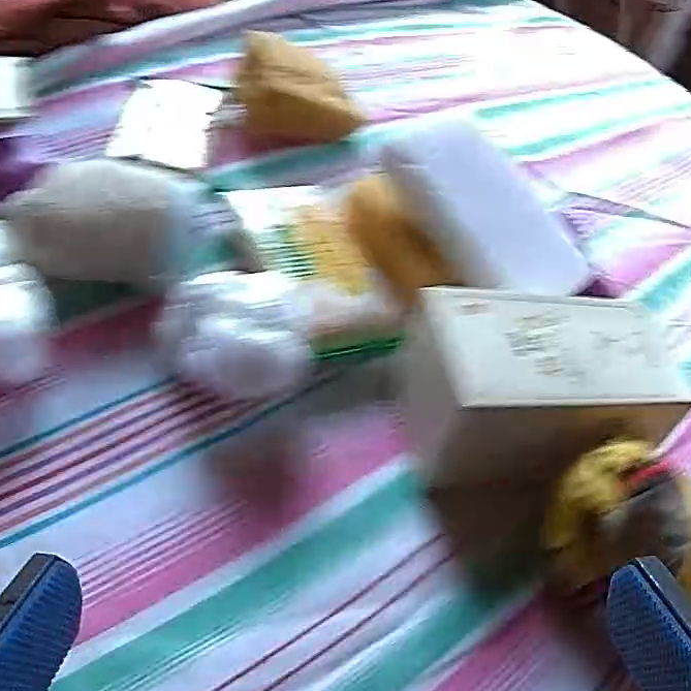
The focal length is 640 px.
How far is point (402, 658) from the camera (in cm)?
17.9
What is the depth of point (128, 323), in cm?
24.0
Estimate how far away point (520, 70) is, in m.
0.498
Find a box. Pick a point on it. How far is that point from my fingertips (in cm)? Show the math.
Where the fingertips would meet: pixel (341, 537), depth ≈ 13.1 cm
Box: pixel (509, 383), depth ≈ 19.1 cm
Ahead = object depth - fingertip depth = 19.1 - 13.1 = 6.0 cm
Right of the fingertips ≈ 5.2 cm
Down from the fingertips ≈ -3.1 cm
Total distance = sqrt(ahead^2 + right^2 + down^2) = sqrt(6.0^2 + 5.2^2 + (-3.1)^2) = 8.5 cm
